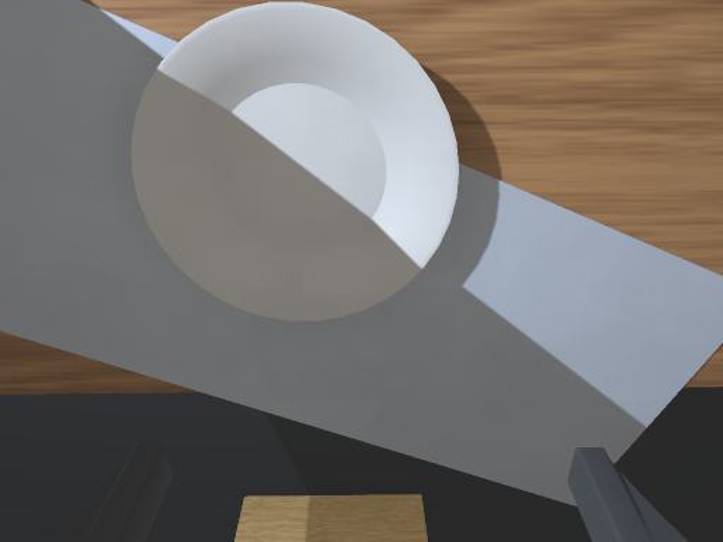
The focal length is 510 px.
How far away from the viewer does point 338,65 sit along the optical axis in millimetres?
263

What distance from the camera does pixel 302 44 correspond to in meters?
0.255

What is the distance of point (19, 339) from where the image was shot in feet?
1.155

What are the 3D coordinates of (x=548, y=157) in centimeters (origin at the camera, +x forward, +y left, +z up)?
(29.8, -10.9, 6.6)

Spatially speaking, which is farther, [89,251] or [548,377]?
[548,377]

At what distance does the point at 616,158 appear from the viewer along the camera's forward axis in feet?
0.980

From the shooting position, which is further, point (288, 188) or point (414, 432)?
point (414, 432)

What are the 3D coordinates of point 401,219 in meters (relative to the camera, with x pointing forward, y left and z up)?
(0.301, -0.024, 0.030)

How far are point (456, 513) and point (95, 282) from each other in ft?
5.756

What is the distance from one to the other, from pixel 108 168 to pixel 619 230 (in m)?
0.311

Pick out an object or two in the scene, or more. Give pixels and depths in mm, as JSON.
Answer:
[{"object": "plate", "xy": [294, 161], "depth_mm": 291}]

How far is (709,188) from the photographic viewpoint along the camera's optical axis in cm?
30.7

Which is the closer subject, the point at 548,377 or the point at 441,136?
the point at 441,136

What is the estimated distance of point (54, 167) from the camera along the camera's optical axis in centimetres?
29.6

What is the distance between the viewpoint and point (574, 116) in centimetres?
28.7

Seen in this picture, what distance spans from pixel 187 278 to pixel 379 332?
13.1 cm

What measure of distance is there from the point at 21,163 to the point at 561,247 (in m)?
0.326

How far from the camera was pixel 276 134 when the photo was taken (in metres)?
0.284
